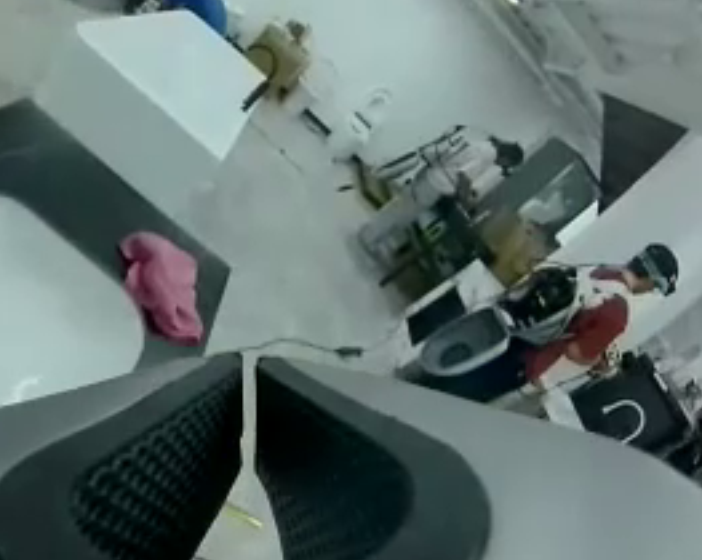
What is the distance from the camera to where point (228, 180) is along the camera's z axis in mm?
2443

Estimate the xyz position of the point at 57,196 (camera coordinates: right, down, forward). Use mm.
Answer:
(-402, -97, 455)

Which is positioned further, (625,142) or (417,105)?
(417,105)

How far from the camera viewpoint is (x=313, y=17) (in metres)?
3.831

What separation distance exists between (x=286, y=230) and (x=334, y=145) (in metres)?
2.341

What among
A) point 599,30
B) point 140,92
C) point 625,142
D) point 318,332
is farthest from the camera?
point 625,142

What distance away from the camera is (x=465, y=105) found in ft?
14.910

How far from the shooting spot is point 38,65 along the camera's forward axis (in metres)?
1.413

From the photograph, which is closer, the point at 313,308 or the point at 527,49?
the point at 313,308

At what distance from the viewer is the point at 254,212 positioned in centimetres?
246.9

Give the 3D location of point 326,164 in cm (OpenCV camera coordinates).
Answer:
(-23.2, -122.4, 421.2)

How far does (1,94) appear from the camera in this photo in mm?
1164

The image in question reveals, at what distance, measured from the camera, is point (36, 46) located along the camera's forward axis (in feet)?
4.754

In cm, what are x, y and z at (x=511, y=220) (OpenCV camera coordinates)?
(136.7, -46.0, 344.4)

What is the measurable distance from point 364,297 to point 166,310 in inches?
99.04

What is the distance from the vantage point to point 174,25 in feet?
5.391

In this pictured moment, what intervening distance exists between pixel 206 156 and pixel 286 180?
6.320 feet

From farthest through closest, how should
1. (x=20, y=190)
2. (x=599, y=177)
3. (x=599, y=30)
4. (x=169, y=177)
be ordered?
(x=599, y=177), (x=599, y=30), (x=169, y=177), (x=20, y=190)

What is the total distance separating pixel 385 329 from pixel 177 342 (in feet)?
8.188

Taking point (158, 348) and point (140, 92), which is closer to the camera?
point (158, 348)

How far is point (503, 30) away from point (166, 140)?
4.160 metres

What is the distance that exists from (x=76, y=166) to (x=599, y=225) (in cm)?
322.8

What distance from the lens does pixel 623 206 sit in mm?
2768
